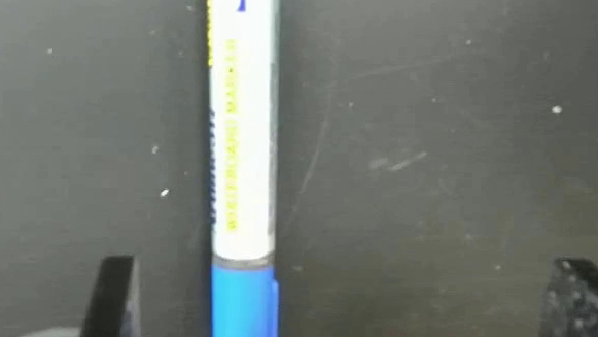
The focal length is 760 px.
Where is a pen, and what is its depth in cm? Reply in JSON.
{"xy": [243, 125], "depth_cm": 20.3}
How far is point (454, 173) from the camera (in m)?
0.231
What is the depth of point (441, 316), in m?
0.243
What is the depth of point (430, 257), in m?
0.237
